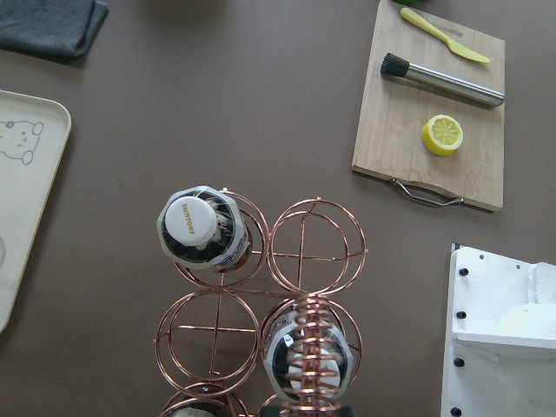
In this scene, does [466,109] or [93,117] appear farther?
[466,109]

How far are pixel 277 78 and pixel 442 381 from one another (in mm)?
485

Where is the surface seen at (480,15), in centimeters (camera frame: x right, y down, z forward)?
(37.8, -36.6, 75.2)

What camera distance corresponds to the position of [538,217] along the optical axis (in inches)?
25.13

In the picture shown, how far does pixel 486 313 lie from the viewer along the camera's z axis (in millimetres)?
554

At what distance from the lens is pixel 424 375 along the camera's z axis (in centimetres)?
52.4

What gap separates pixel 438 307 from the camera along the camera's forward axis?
557 mm

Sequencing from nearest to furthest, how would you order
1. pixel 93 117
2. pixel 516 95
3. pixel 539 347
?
1. pixel 539 347
2. pixel 93 117
3. pixel 516 95

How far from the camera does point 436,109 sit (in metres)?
0.652

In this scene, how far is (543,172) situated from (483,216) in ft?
0.506

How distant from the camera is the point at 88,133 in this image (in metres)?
0.532

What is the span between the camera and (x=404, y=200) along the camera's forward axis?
0.598 m

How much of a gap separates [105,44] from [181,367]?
45.4 centimetres

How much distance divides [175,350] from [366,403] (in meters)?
0.243

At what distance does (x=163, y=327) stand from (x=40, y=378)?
137 millimetres

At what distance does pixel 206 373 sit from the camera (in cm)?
47.4

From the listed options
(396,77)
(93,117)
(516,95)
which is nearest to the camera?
(93,117)

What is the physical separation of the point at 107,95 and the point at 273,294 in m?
0.352

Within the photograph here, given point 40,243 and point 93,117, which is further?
point 93,117

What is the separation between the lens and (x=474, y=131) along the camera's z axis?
0.654m

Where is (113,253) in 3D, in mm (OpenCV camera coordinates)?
(-201, 52, 493)

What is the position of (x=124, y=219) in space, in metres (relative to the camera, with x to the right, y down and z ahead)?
(-0.193, 0.011, 0.508)

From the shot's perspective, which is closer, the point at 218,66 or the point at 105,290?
the point at 105,290
